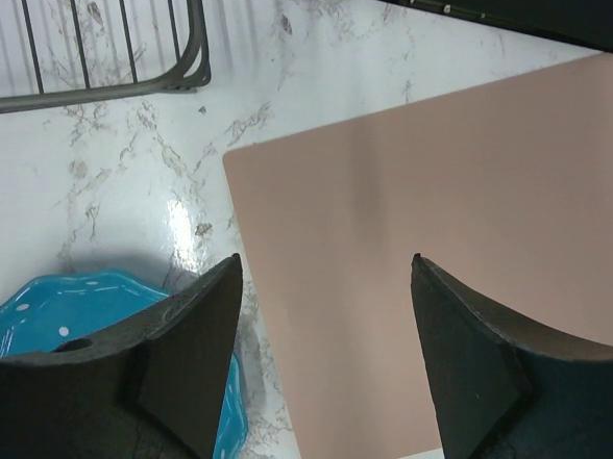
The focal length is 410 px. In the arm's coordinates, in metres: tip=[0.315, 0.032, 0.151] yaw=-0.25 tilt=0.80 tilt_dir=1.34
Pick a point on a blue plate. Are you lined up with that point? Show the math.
Blue plate: at (56, 308)
Spot straight below the gripper: (330, 228)
Gap right in the picture: about -0.189 m
Gap up in the picture: about -0.055 m
Picture right, in the arm's axes = (cos(yaw), sin(yaw)) = (cos(-0.25), sin(-0.25)) = (0.969, -0.247)
Picture up, in the arm's axes = (-sin(yaw), cos(yaw)) = (0.247, 0.969)
Move = gap right * picture right + gap up * picture up = -0.189 * (0.969, -0.247) + (-0.055) * (0.247, 0.969) = (-0.197, -0.007) m
Goal = tip + move = (0.315, 0.032) + (-0.197, -0.007) = (0.118, 0.025) m
Distance to move = sqrt((-0.197)^2 + (-0.007)^2) = 0.197 m
Lined up (within 0.02 m)? 0.197 >= 0.02, so no
